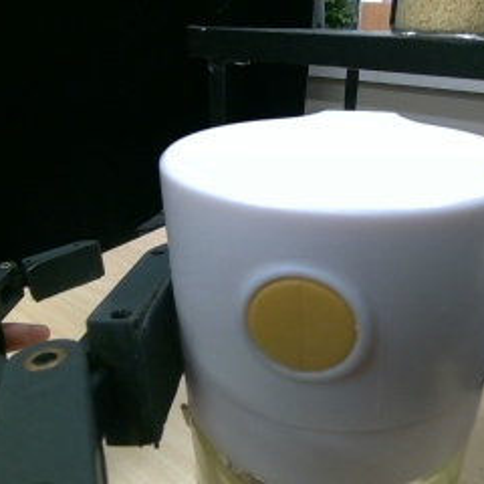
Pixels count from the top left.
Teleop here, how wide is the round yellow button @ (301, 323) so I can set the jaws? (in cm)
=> 1.2 cm
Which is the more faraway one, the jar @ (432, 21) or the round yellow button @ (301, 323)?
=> The jar
